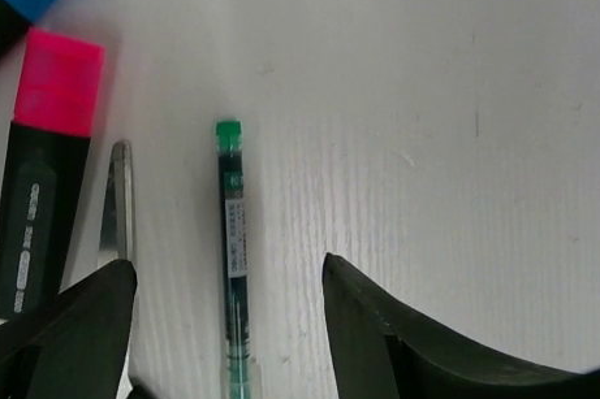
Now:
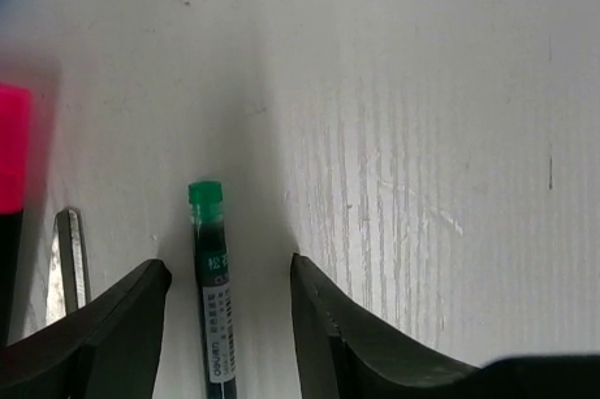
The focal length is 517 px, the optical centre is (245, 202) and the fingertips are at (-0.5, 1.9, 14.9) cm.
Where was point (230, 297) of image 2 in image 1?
[245, 208]
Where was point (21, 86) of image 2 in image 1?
[96, 44]
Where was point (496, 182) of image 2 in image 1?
[439, 130]
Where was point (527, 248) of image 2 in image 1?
[462, 180]
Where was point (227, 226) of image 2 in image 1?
[243, 153]
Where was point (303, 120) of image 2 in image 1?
[300, 79]
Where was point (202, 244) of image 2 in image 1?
[225, 167]
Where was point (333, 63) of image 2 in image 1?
[322, 39]
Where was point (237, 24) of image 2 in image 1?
[253, 7]
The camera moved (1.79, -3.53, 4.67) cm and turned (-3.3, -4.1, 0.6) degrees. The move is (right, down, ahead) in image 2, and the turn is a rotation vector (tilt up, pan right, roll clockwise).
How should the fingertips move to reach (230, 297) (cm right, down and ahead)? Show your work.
Same point in image 1: (245, 208)
Lens distortion: small
Without the rotation = (245, 208) rotated by (3.3, 4.1, -0.6) degrees = (282, 178)
Parallax in y = 178 - 297 = -119 px
Pixels from centre = 178 - 202 = -24 px
Depth = (focal length × move down - pixels from centre × move ahead) / parallax = (517 × (-3.53) - (-24) × 4.67) / (-119) = (-1825.01 - (-112.08)) / (-119) = -1712.93 / (-119) = 14.4 cm
Right of the camera = (x - centre x) × depth / focal length = (230 - 245) × 14.4 / 517 = -0.4 cm
Down from the camera = (y - centre y) × depth / focal length = (297 - 202) × 14.4 / 517 = 2.6 cm
Offset = (right, down, depth) - fingertips = (-0.4, 2.6, 14.4) - (-0.5, 1.9, 14.9) = (0.1, 0.7, -0.5) cm
Between the fingers? yes
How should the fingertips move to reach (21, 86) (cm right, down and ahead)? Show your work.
Same point in image 1: (96, 44)
Lens distortion: small
Without the rotation = (96, 44) rotated by (3.3, 4.1, -0.6) degrees = (131, 15)
Parallax in x = 131 - 21 = 110 px
Pixels from centre = 131 - 245 = -114 px
Depth = (focal length × move right - pixels from centre × move ahead) / parallax = (517 × 1.79 - (-114) × 4.67) / 110 = (925.43 - (-532.38)) / 110 = 1457.81 / 110 = 13.3 cm
Right of the camera = (x - centre x) × depth / focal length = (21 - 245) × 13.3 / 517 = -5.8 cm
Down from the camera = (y - centre y) × depth / focal length = (86 - 202) × 13.3 / 517 = -3.0 cm
Offset = (right, down, depth) - fingertips = (-5.8, -3.0, 13.3) - (-0.5, 1.9, 14.9) = (-5.3, -4.9, -1.6) cm
Between the fingers? no
